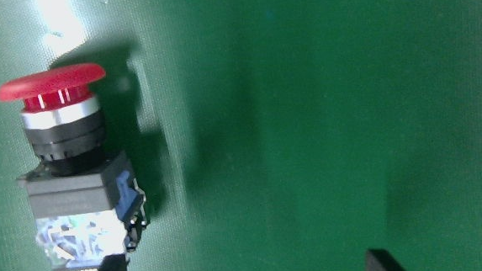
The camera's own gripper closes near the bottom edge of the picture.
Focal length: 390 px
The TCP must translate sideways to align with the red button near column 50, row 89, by 7.0 cm to the left.
